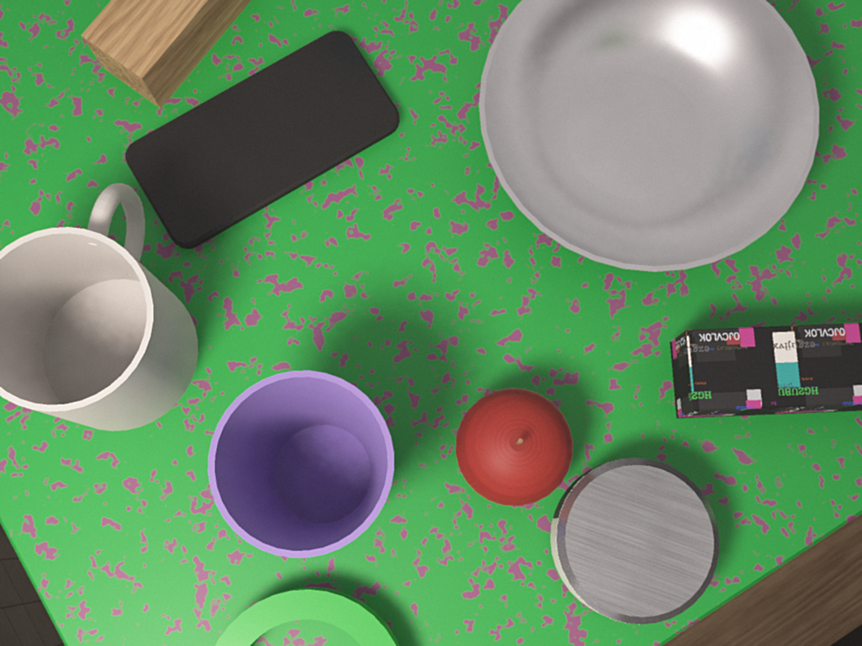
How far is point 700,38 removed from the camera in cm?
60.8

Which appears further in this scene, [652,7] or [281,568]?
[652,7]

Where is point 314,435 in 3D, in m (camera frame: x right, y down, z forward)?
(-0.065, 0.063, 0.573)

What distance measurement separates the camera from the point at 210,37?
24.14 inches

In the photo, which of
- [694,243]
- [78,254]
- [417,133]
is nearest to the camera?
[78,254]

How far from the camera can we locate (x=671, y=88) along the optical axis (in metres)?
0.614

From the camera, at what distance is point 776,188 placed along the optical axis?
0.572 m

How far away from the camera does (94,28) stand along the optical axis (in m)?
0.579

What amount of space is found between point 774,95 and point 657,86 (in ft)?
0.219

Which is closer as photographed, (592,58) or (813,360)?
(813,360)

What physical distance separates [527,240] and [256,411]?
0.194 m

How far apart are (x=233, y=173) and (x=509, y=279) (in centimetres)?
17.2

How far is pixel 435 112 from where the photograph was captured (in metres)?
0.615

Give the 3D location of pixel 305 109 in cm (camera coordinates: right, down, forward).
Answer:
(-7.4, -12.6, 60.6)

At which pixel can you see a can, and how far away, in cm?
[635, 541], 53.2 cm

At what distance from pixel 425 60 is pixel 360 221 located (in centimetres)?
10.8

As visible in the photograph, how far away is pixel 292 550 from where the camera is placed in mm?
466

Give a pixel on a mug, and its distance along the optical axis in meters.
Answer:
(92, 324), 0.585 meters

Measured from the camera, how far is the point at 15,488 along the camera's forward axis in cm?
57.1
